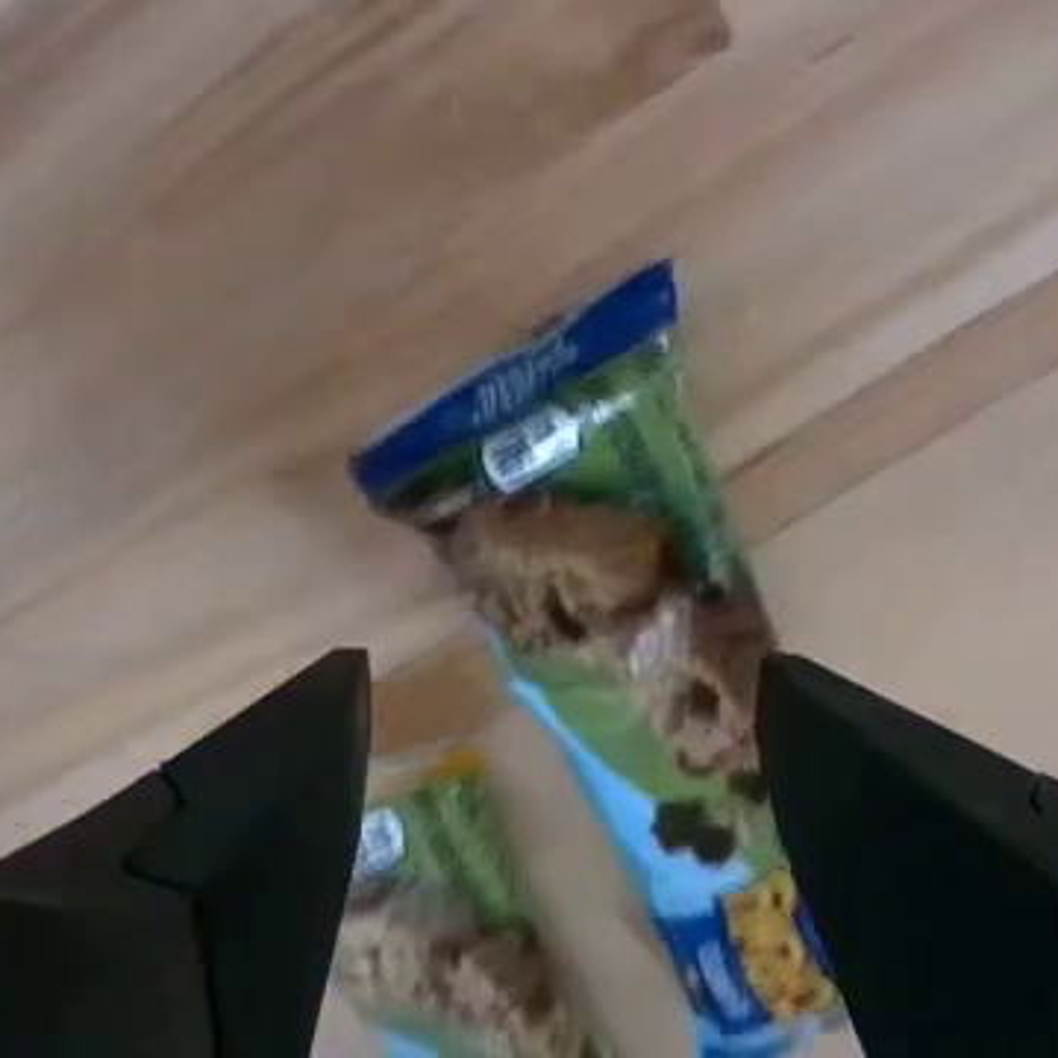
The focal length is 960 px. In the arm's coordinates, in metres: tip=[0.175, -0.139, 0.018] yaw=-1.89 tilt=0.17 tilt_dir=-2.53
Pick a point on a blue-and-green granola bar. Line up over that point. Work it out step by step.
Blue-and-green granola bar: at (618, 662)
Spot straight below the gripper: (554, 635)
Offset right in the image: about 0.009 m
Offset up in the image: about -0.004 m
Image right, in the arm's axes = (cos(yaw), sin(yaw)) = (cos(-1.89), sin(-1.89)) = (-0.314, -0.949)
Image up, in the arm's axes = (-sin(yaw), cos(yaw)) = (0.949, -0.314)
Move = offset right * image right + offset up * image up = 0.009 * (-0.314, -0.949) + (-0.004) * (0.949, -0.314) = (-0.007, -0.007) m
Goal = tip + move = (0.175, -0.139) + (-0.007, -0.007) = (0.168, -0.146) m
Distance to move = sqrt((-0.007)^2 + (-0.007)^2) = 0.010 m
Lined up already (within 0.02 m)? 0.010 < 0.02, so yes
